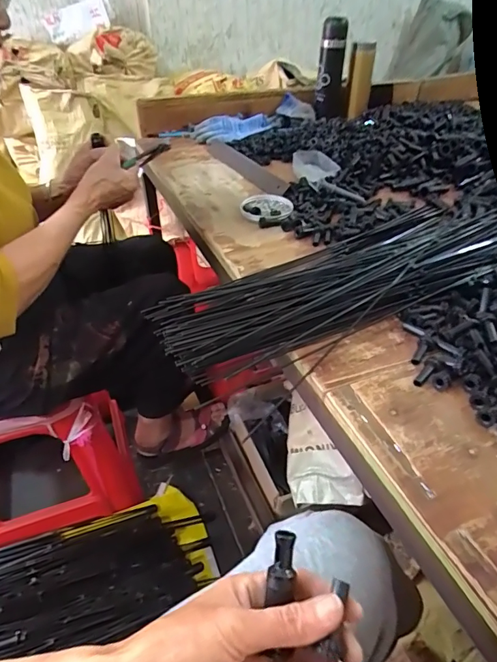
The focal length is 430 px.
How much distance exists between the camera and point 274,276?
1.912 feet

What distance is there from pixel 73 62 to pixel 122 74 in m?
0.210

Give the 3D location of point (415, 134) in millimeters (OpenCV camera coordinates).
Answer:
(358, -421, 936)

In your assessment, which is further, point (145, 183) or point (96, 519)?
point (145, 183)

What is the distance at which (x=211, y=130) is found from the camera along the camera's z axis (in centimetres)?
102.3

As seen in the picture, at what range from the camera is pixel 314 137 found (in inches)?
36.82

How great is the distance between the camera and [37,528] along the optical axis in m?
0.959

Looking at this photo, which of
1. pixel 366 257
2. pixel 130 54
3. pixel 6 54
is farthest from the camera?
pixel 130 54

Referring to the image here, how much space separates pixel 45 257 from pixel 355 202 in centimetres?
50.7

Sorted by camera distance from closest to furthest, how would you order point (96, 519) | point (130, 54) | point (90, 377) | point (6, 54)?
1. point (90, 377)
2. point (96, 519)
3. point (6, 54)
4. point (130, 54)

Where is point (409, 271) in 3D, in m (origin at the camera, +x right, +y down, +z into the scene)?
(0.196, -0.073, 0.533)

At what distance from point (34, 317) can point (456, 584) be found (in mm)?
683

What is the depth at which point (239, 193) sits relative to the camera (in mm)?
800

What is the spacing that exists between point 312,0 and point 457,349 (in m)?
2.530

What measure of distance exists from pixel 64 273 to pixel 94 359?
0.753 ft

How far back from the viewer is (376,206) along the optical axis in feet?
2.454

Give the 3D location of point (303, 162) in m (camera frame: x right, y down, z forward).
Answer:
(0.113, -0.347, 0.897)

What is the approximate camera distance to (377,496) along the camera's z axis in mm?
388

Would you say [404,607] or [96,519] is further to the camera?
[96,519]

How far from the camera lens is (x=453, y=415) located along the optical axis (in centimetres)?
42.2

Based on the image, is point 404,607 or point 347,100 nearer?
point 404,607

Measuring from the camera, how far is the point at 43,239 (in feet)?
1.927

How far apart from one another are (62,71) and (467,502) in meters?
2.208
